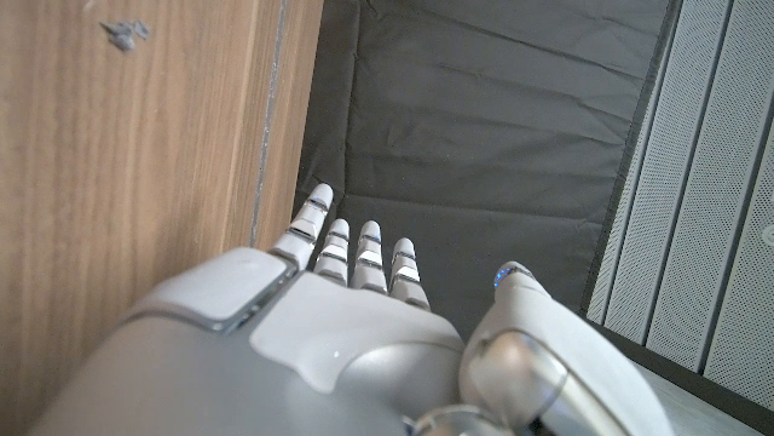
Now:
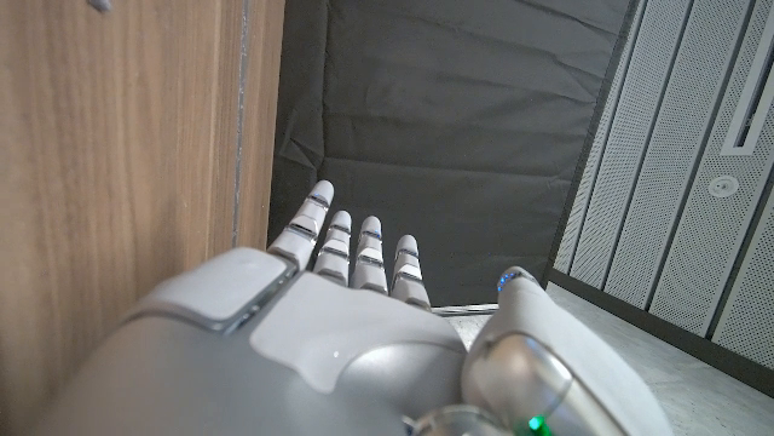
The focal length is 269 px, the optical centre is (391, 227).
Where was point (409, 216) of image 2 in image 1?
[428, 255]
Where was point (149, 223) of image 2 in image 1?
[152, 260]
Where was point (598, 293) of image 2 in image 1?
[638, 348]
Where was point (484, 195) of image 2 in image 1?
[507, 236]
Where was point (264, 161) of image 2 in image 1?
[285, 197]
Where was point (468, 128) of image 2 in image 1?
[490, 169]
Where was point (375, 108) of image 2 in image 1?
[396, 148]
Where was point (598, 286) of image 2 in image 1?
[638, 341]
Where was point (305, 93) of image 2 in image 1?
[329, 133]
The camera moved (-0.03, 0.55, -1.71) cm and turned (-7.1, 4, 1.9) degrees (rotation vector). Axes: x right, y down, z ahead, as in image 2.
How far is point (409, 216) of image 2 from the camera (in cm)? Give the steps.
Same point in image 1: (428, 255)
Lens distortion: small
With the camera's turn undone = (428, 255) rotated by (7.1, -4, -1.9) degrees = (409, 221)
Parallax in y = 221 − 216 = 5 px, too small to triangulate
Estimated depth ≈ 69.3 cm
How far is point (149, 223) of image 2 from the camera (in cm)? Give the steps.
Same point in image 1: (152, 260)
Lens distortion: small
With the camera's turn undone = (152, 260) rotated by (7.1, -4, -1.9) degrees = (120, 236)
Parallax in x = 120 − 149 = -29 px
Pixels from centre = 120 − 391 = -271 px
Depth = (focal length × move right − pixels from centre × move ahead) / parallax = (269 × (-0.03) − (-271) × (-1.71)) / (-29) = (-8.07 − 463.41) / (-29) = -471.48 / (-29) = 16.3 cm
